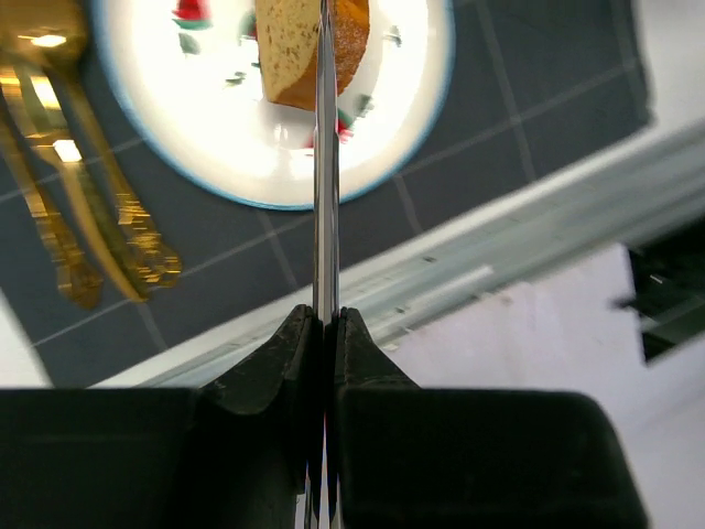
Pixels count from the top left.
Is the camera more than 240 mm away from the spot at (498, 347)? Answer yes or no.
Yes.

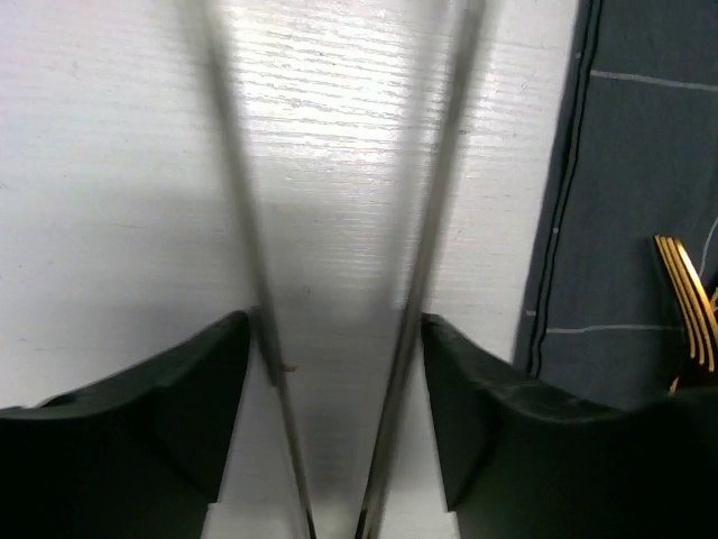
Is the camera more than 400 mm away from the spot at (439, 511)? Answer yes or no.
No.

